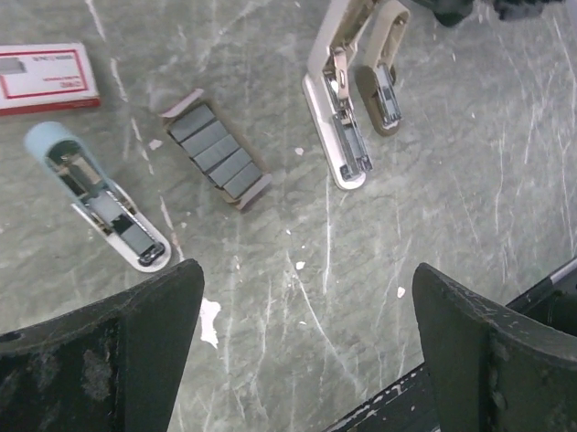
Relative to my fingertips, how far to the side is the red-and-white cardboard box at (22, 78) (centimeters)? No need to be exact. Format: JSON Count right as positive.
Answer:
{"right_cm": -17}
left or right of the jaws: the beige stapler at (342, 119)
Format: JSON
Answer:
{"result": "right"}
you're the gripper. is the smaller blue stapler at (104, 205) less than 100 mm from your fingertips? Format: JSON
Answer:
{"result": false}
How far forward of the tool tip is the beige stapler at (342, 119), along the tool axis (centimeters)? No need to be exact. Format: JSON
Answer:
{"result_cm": 19}
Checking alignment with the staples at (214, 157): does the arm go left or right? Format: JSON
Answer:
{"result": "left"}
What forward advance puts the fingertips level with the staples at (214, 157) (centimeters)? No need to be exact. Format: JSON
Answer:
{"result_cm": 14}
